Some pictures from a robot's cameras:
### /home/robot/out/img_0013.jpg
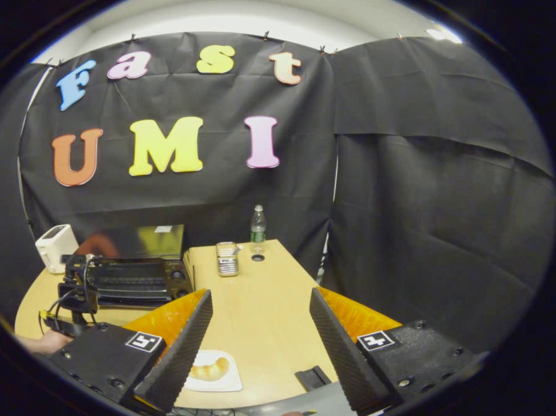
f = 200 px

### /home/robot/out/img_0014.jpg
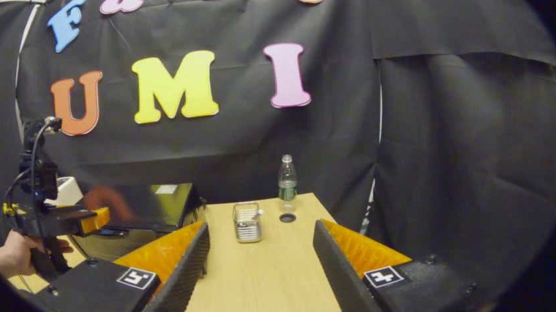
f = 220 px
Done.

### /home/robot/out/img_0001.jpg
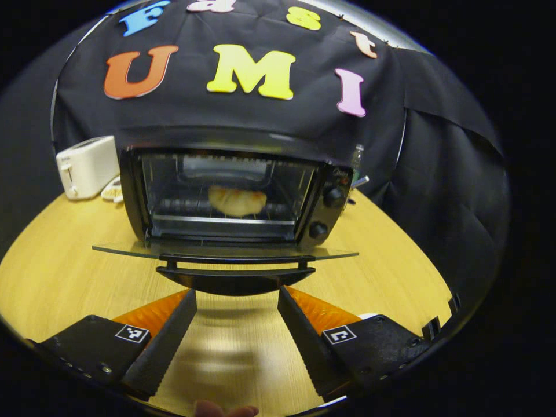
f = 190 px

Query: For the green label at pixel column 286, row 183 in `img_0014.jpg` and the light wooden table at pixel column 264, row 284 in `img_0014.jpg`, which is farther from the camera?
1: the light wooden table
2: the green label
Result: 2
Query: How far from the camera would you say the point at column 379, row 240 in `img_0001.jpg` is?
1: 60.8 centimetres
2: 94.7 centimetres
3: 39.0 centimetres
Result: 3
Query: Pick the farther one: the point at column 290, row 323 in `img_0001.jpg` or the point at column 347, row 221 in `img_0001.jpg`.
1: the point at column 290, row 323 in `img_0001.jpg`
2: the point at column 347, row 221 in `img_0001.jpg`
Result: 2
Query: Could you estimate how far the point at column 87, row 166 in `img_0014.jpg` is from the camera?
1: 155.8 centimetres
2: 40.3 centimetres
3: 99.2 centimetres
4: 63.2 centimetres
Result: 4
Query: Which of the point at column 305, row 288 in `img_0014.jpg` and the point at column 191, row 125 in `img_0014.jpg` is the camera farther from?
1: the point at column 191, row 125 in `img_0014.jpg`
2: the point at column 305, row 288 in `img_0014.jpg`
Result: 1
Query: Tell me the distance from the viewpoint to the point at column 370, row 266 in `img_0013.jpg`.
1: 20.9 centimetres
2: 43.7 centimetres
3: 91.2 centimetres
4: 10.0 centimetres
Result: 3
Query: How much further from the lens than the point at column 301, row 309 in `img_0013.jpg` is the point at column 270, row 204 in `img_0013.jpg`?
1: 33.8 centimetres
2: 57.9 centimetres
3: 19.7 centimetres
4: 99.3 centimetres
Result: 2
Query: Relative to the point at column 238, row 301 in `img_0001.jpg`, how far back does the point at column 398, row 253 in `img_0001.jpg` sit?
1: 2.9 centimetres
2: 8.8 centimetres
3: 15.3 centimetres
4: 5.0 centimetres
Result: 3
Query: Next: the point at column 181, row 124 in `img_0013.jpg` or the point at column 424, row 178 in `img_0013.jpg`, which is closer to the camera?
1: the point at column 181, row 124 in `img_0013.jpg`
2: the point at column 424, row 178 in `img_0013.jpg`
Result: 2
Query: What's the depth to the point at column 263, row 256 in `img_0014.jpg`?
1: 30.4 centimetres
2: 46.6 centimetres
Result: 2
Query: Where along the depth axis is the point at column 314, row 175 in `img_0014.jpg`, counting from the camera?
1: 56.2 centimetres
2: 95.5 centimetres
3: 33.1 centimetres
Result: 2
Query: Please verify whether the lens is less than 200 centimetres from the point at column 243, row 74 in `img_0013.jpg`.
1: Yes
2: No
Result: 1
